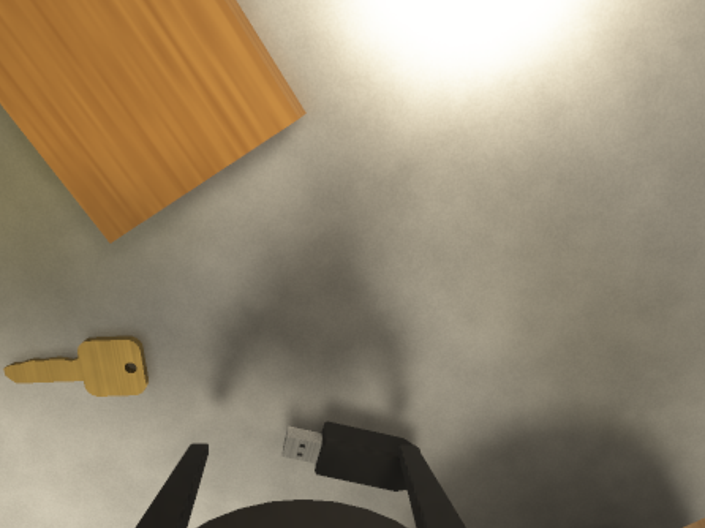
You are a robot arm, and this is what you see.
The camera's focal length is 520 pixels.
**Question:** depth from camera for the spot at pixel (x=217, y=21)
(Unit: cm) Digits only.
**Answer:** 10.8

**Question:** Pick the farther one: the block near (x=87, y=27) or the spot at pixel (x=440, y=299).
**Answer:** spot at pixel (x=440, y=299)

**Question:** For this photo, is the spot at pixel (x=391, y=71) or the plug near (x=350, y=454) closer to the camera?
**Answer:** spot at pixel (x=391, y=71)

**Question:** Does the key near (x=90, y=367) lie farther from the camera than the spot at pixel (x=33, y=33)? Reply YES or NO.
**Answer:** YES

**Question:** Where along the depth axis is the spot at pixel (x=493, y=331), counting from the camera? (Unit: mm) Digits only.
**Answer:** 171

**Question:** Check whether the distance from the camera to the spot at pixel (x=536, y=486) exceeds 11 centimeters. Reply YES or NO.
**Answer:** YES

